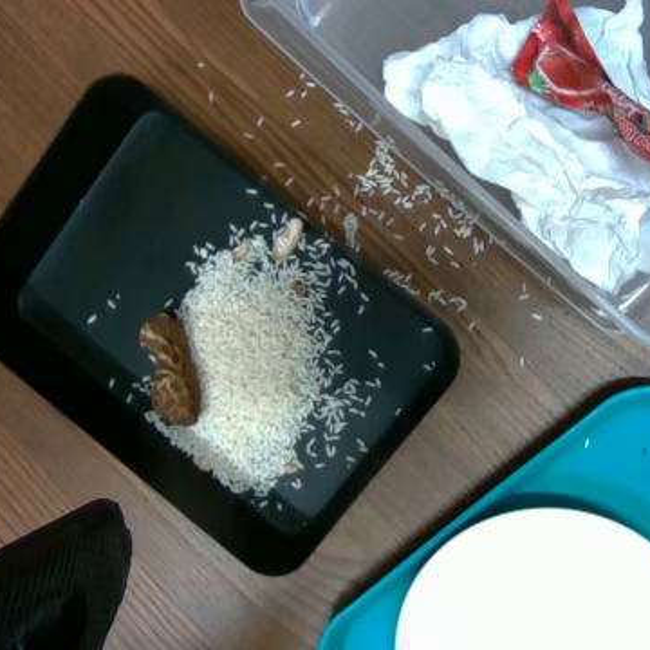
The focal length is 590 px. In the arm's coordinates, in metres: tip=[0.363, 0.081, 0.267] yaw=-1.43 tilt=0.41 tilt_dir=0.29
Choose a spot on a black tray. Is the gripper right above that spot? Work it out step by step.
Black tray: pixel (134, 195)
Where the gripper would land: (440, 362)
Gap right in the picture ≈ -0.195 m
Gap up in the picture ≈ 0.103 m
Picture right, in the arm's axes = (cos(yaw), sin(yaw)) = (cos(-1.43), sin(-1.43)) = (0.140, -0.990)
Picture up, in the arm's axes = (-sin(yaw), cos(yaw)) = (0.990, 0.140)
Move = gap right × picture right + gap up × picture up = -0.195 × (0.140, -0.990) + 0.103 × (0.990, 0.140) = (0.075, 0.207) m
New position = tip + move = (0.363, 0.081) + (0.075, 0.207) = (0.438, 0.288) m
Distance to move = √(0.075² + 0.207²) = 0.220 m
Lined up (within 0.02 m)? 0.220 ≥ 0.02, so no
